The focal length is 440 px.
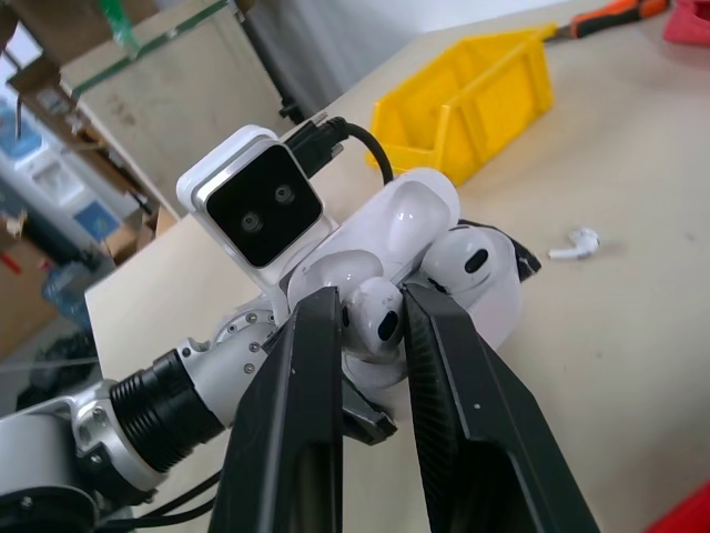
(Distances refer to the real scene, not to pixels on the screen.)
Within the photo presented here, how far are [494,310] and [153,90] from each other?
1.011 metres

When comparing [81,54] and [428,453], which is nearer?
[428,453]

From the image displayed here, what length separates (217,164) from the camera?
0.175m

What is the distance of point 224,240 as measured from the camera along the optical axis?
0.175 meters

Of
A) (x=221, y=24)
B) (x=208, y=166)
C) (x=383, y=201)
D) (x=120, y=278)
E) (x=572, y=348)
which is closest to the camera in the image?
(x=383, y=201)

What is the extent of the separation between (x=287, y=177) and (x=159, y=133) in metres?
0.933

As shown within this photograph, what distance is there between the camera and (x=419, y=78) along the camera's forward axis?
0.483 m

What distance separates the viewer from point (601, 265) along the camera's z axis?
10.40 inches

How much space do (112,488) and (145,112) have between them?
915mm

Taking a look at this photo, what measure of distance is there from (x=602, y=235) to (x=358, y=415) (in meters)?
0.244

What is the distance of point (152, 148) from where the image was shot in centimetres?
98.2

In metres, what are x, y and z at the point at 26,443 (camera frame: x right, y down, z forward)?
(-0.162, 0.089, 0.215)

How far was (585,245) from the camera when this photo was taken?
280mm

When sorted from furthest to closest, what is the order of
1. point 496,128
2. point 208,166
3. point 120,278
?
point 120,278, point 496,128, point 208,166

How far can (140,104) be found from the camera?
931 millimetres

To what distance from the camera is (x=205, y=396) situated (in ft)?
0.730

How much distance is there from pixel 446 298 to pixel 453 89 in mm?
481

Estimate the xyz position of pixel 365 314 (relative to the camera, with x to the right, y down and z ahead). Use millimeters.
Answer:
(4, 11, 98)

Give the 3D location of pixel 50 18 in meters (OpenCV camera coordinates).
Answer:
(-0.574, -0.474, 0.824)

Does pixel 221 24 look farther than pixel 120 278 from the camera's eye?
Yes

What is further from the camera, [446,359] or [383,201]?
[383,201]

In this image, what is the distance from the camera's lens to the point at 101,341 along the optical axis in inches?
20.73

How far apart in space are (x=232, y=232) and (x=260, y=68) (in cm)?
96.4
